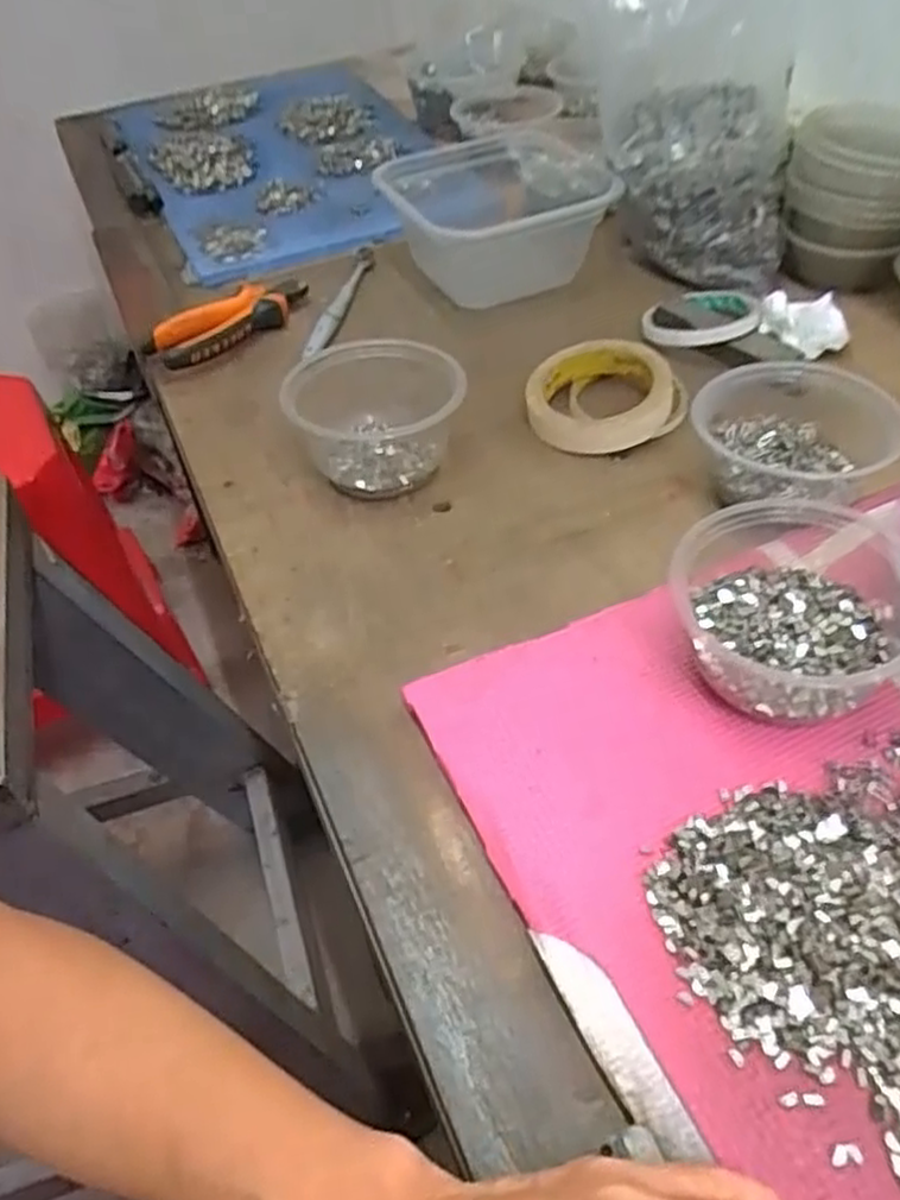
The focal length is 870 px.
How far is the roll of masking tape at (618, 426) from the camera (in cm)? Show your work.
Edges: (524, 399), (686, 399)
Actual span parallel to the image plane: about 11.3 cm
Apparent span = 686 - 524 = 162 px
Distance from the camera = focal length * actual span / apparent span = 870 * 11.3 / 162 = 60.7 cm
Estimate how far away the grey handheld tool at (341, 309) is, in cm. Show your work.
Edges: (369, 247), (311, 357)
Actual span parallel to the image plane: about 10.6 cm
Apparent span = sqrt((369 - 311)^2 + (357 - 247)^2) = 124 px
Distance from the camera = focal length * actual span / apparent span = 870 * 10.6 / 124 = 74.4 cm
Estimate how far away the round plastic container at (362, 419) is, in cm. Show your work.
Edges: (279, 395), (466, 395)
Actual span parallel to the image plane: about 12.5 cm
Apparent span = 466 - 279 = 187 px
Distance from the camera = focal length * actual span / apparent span = 870 * 12.5 / 187 = 58.2 cm
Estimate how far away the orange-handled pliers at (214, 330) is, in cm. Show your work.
Edges: (143, 355), (308, 286)
Actual span parallel to the image plane: about 14.6 cm
Apparent span = sqrt((308 - 143)^2 + (355 - 286)^2) = 179 px
Distance from the camera = focal length * actual span / apparent span = 870 * 14.6 / 179 = 71.0 cm
